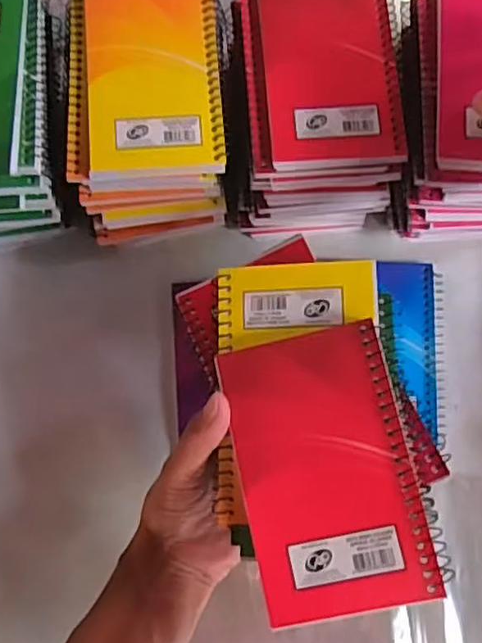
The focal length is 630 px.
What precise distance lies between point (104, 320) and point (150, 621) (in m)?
0.203

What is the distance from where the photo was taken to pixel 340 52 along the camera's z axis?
15.41 inches

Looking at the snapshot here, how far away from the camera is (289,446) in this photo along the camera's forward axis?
0.993 feet

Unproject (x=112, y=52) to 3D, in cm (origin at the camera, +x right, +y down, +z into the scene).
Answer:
(-8.0, -16.9, 39.1)

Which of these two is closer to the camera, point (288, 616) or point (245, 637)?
point (288, 616)

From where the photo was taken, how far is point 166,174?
15.14 inches

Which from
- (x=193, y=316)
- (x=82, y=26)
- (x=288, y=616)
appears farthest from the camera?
(x=82, y=26)

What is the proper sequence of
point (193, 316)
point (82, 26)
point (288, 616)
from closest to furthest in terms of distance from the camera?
point (288, 616)
point (193, 316)
point (82, 26)

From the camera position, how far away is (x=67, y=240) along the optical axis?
1.502ft

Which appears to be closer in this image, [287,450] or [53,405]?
[287,450]

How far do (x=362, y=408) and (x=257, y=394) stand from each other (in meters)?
0.051

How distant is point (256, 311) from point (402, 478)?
10.8cm

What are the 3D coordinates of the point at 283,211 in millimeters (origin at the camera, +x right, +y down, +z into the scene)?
(28, -73, 419)

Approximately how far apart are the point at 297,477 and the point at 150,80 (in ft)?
0.832

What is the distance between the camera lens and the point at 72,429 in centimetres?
42.7

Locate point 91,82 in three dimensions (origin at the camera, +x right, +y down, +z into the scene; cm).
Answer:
(-9.2, -14.8, 38.6)

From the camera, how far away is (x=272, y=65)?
38.9 centimetres

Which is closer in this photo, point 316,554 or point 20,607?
point 316,554

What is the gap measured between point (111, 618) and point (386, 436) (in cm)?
16.9

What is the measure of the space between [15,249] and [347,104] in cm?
25.3

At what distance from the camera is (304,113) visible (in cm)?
38.2

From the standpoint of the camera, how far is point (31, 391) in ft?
1.408

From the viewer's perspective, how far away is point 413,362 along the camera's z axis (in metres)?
0.437
